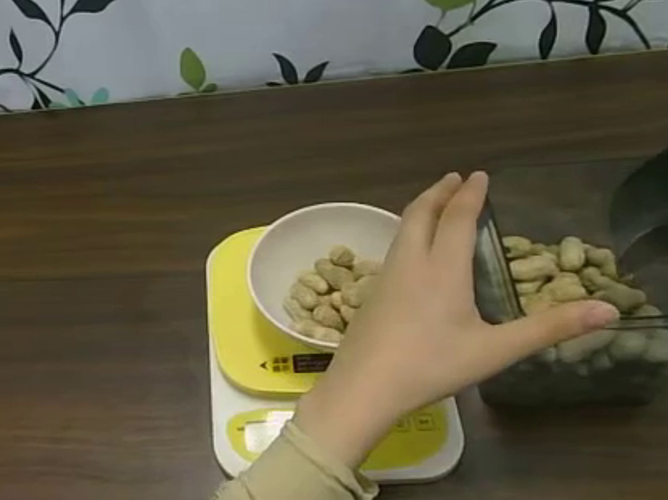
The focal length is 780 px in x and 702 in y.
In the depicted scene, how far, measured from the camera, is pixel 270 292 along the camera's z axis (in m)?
0.517

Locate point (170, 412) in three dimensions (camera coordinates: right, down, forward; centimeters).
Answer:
(-10.8, 12.0, 51.1)

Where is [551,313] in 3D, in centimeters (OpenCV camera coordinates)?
(9.4, 3.1, 38.3)

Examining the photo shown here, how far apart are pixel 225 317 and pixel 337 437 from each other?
0.183 metres

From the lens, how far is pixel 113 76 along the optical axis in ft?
2.193

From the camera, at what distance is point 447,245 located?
398mm

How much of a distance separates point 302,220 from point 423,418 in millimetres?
161

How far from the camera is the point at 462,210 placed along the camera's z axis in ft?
1.351

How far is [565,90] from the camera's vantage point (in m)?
0.721

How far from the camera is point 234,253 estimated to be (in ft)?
1.806

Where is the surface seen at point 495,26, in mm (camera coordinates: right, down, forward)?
(133, -213, 702)

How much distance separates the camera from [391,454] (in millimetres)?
485

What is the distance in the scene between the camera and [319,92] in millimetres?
712

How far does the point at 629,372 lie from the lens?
49.1cm
